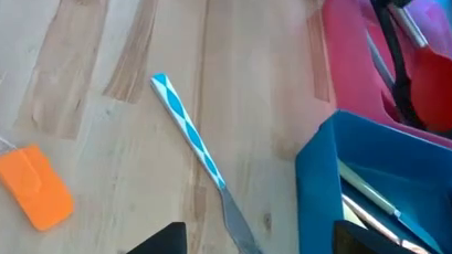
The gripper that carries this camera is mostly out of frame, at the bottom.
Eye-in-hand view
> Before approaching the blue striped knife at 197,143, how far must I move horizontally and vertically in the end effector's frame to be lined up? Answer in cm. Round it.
Move the gripper 4 centimeters left and 3 centimeters down.
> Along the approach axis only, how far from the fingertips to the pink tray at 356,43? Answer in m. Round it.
It's 0.36 meters.
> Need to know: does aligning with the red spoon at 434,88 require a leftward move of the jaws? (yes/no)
No
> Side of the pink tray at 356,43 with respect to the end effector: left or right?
Going by the photo, right.
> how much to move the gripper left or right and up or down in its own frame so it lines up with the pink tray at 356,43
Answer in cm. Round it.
The sideways and vertical offset from the gripper's axis to the pink tray at 356,43 is 13 centimeters right and 6 centimeters up.
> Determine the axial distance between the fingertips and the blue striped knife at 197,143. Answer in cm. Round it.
Roughly 22 centimeters.
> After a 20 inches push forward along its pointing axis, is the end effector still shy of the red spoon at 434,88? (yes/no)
No
